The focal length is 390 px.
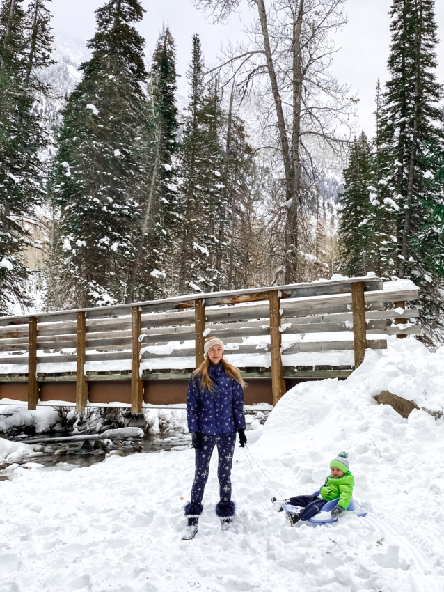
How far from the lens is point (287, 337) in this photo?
302 inches

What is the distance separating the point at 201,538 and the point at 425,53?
22251 millimetres

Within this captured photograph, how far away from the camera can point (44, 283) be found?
51.2 metres

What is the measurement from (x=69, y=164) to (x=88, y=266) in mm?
4988

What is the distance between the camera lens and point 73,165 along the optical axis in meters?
17.0

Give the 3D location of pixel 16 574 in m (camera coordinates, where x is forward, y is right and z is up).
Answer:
(2.85, -1.49, -2.02)

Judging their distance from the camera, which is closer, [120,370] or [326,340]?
[326,340]

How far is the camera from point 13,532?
3.62m

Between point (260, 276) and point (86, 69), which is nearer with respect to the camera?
point (86, 69)

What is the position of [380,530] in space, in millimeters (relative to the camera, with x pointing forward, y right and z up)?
(3209, 1289, -1907)

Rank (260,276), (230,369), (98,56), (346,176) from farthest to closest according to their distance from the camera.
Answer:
1. (346,176)
2. (260,276)
3. (98,56)
4. (230,369)

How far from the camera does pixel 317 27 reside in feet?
36.4

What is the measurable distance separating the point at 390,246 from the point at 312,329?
1258cm

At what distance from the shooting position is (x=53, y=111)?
818 inches

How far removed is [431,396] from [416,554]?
3175 millimetres

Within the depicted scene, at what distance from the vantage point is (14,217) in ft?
51.5

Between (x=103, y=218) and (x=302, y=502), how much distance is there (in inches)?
579

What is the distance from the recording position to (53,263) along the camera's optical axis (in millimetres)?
23078

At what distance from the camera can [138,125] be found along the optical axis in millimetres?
18297

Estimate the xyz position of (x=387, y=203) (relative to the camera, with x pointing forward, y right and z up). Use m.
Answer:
(17.69, 7.45, 4.14)

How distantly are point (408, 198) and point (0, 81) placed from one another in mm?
17263

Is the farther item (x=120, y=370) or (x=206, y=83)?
(x=206, y=83)

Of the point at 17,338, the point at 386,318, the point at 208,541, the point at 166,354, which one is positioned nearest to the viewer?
the point at 208,541
